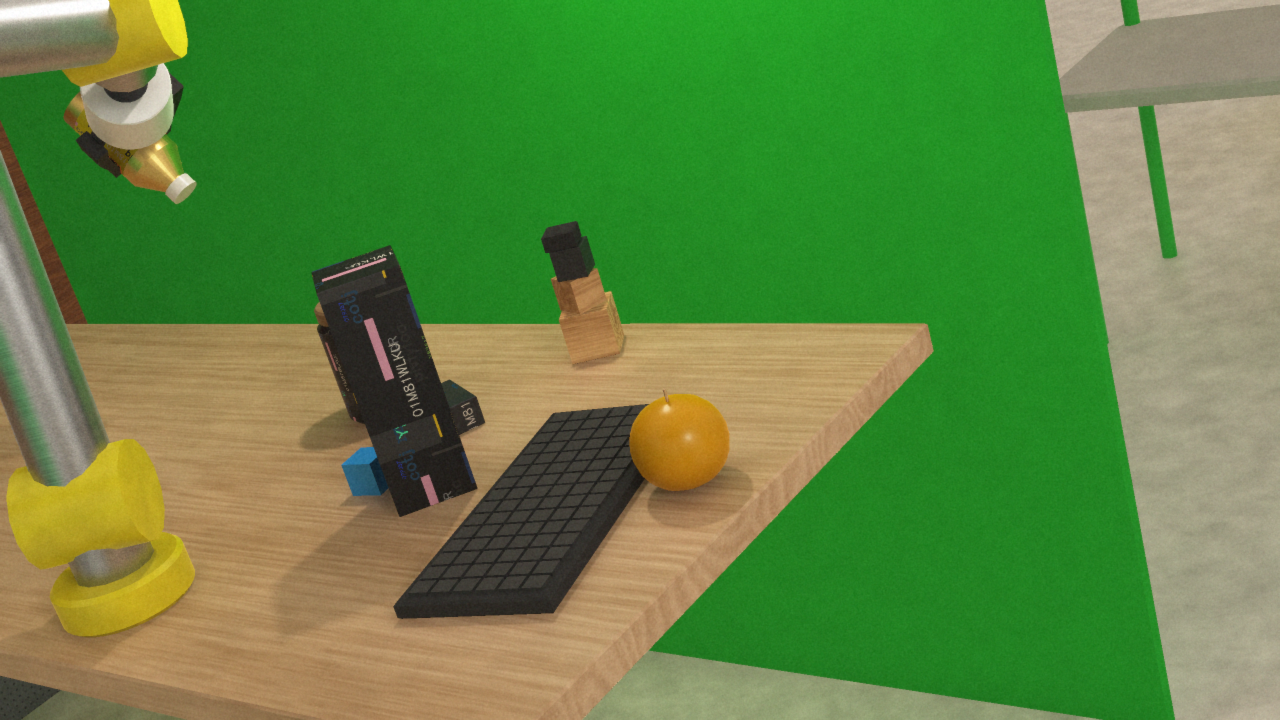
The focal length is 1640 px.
From this vantage point, how far off is the block at (561, 237)?
(1) 1.53 metres
(2) 0.86 metres
(3) 0.49 metres
(4) 0.27 metres
Answer: (1) 1.53 metres
What distance separates the keyboard at (534, 522) from the camera?
(1) 0.69 metres
(2) 1.25 metres
Answer: (2) 1.25 metres
what depth is the point at (178, 31) at
(1) 5.77 metres
(2) 2.86 metres
(3) 11.64 metres
(4) 1.42 metres
Answer: (4) 1.42 metres
How much distance separates the camera from the point at (60, 391)?
(1) 1.28 metres
(2) 0.76 metres
(3) 0.46 metres
Answer: (1) 1.28 metres
Is the point at (714, 520) in excess of 0.83 metres from the lens?
(1) No
(2) Yes
Answer: (2) Yes
For this image, determine the depth of the point at (563, 464).
(1) 2.46 metres
(2) 1.33 metres
(3) 0.39 metres
(4) 0.72 metres
Answer: (2) 1.33 metres
